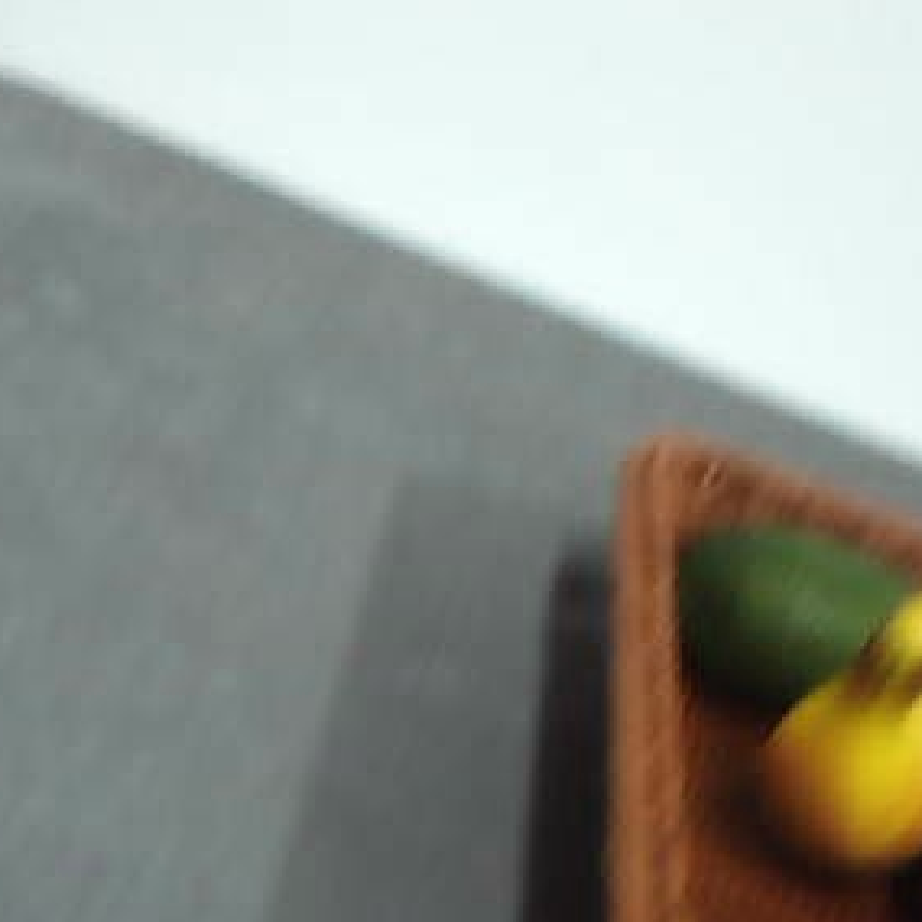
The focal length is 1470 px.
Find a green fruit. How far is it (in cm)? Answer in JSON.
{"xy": [780, 602], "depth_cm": 42.9}
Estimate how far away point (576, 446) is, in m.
0.605
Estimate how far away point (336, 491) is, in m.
0.497
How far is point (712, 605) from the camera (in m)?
0.437
